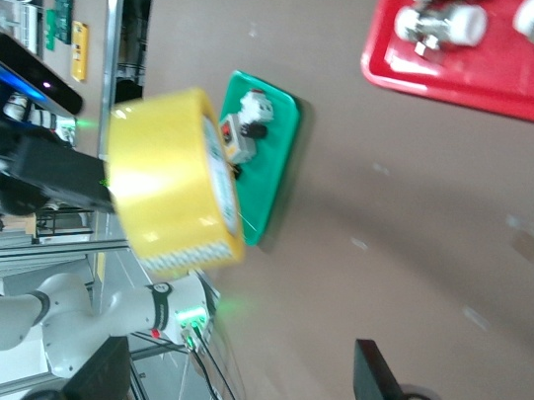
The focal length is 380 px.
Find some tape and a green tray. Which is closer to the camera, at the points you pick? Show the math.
Tape: pixel (168, 179), depth ~ 18.5 cm
Green tray: pixel (259, 182), depth ~ 84.2 cm
Comparison: 18.5 < 84.2
Closer to the camera: tape
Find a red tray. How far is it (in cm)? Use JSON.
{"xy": [510, 77], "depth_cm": 43.2}
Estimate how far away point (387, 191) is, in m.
0.581
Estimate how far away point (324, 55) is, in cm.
67.7
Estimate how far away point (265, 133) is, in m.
0.806
